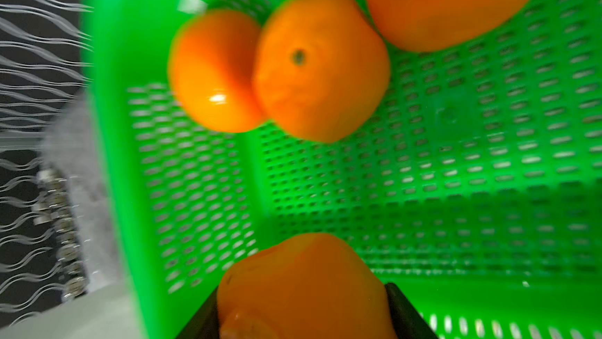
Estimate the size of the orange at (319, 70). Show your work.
Real size: about 7.4 cm
Endpoints: (277, 9), (359, 126)
Apparent size = sqrt((359 - 277)^2 + (126 - 9)^2) = 143 px
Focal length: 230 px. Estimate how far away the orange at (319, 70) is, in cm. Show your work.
Depth = focal length * real size / apparent size = 230 * 7.4 / 143 = 11.9 cm
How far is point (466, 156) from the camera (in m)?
0.130
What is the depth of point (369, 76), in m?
0.117
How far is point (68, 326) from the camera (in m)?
0.171
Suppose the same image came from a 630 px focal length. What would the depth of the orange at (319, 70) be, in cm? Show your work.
Depth = focal length * real size / apparent size = 630 * 7.4 / 143 = 32.6 cm
